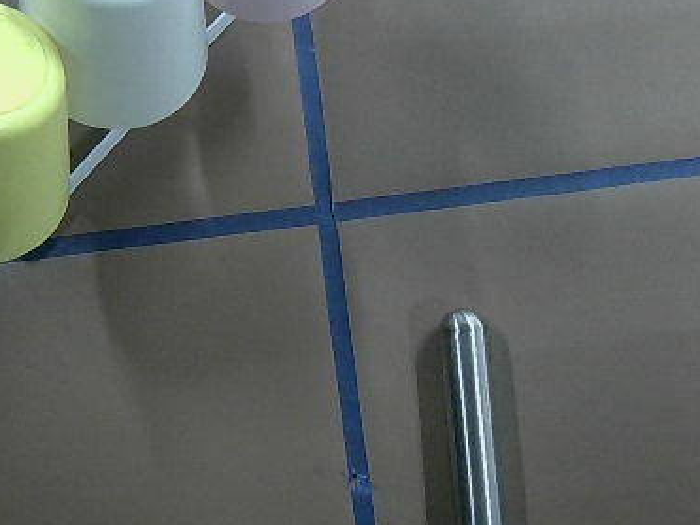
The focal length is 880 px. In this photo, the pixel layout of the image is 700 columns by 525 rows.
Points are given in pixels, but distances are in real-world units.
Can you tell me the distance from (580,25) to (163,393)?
11.01 inches

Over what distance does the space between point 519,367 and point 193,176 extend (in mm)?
188

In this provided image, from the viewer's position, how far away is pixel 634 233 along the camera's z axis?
439mm

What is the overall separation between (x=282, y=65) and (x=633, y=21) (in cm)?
18.1

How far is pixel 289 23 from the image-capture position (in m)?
0.45

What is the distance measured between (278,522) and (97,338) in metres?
0.13

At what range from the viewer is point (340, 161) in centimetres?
44.2

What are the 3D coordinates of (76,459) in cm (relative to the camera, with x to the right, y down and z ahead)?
(-13.3, 9.6, 42.8)

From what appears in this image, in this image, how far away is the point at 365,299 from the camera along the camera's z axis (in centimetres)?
43.6

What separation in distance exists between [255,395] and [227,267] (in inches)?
2.55

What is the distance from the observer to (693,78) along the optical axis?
0.45 metres

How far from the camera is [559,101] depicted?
44.5cm

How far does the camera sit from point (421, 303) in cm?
43.5

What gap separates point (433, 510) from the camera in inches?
16.78

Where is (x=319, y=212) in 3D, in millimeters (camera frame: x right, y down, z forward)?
(-15, -25, 439)

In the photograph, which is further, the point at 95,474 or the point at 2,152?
the point at 95,474

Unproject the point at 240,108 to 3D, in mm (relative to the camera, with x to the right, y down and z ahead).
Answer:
(-55, -77, 444)

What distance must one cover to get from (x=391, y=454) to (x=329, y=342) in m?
0.06

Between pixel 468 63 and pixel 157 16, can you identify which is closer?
pixel 157 16

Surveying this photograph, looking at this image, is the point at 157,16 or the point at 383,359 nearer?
the point at 157,16

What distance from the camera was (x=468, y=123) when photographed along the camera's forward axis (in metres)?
0.44
